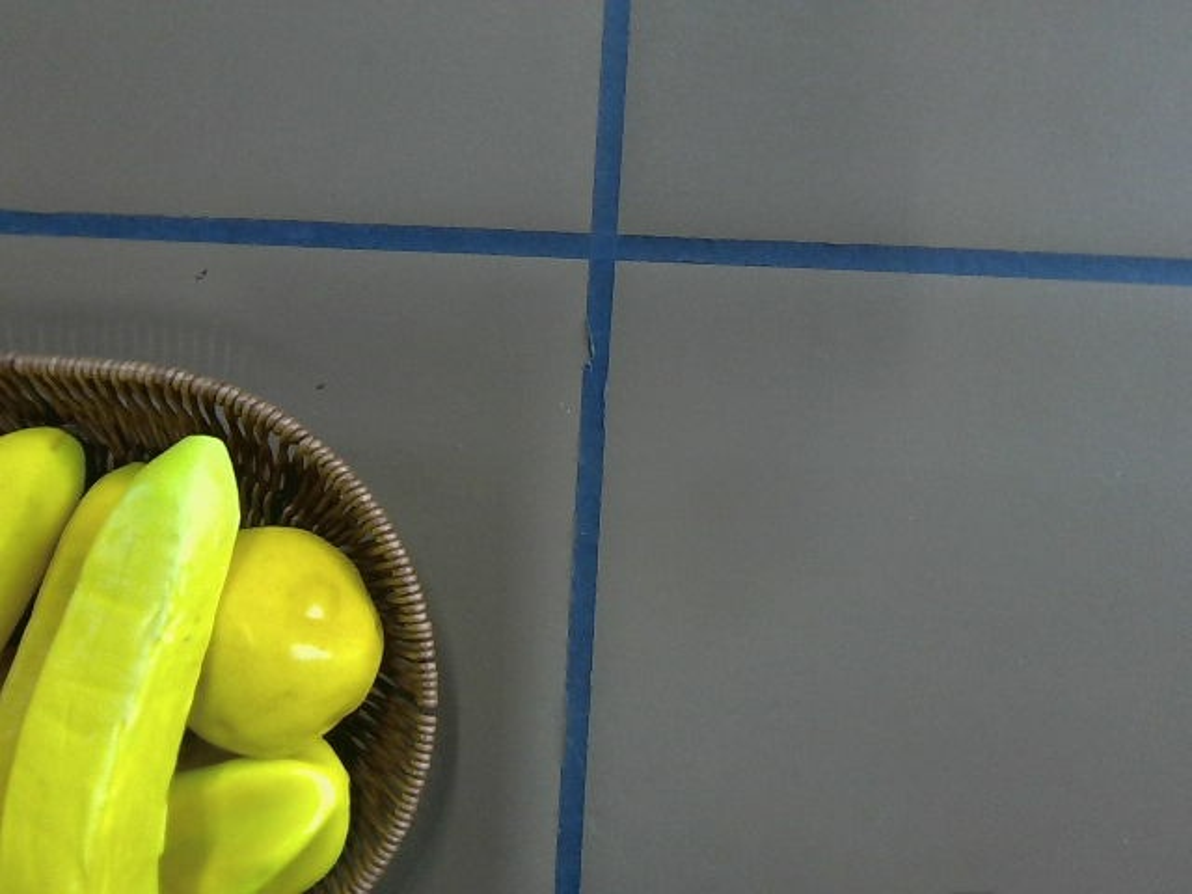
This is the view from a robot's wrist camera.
### Would a person facing the camera need to reach to their right to get the plump yellow fruit at [291, 662]?
yes

### In normalised coordinates running from -1 at the right edge to +1 at the left edge, is the plump yellow fruit at [291, 662]'s horizontal coordinate positive or negative?
positive

